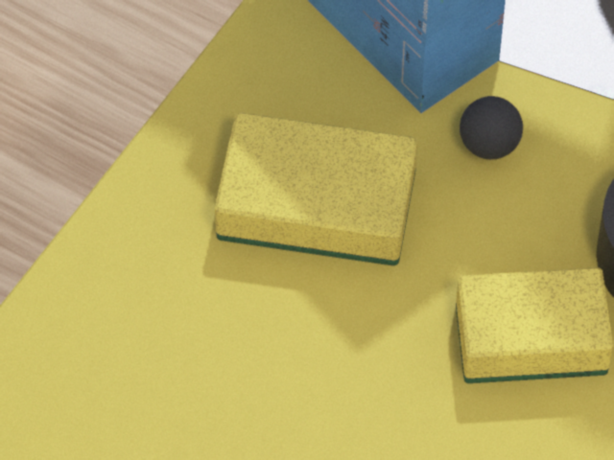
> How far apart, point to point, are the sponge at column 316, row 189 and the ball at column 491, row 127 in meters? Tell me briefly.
Just about 0.12 metres.
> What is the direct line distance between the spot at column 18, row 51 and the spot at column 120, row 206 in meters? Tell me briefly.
About 0.91 metres.
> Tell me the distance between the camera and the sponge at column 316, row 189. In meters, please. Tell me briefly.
1.77 metres.
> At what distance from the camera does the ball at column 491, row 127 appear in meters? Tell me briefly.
Roughly 1.79 metres.
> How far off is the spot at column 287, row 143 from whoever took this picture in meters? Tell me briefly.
1.79 metres or so.
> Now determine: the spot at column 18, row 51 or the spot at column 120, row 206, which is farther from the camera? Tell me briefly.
The spot at column 18, row 51.
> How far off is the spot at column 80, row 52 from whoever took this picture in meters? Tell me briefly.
Somewhere near 2.69 metres.
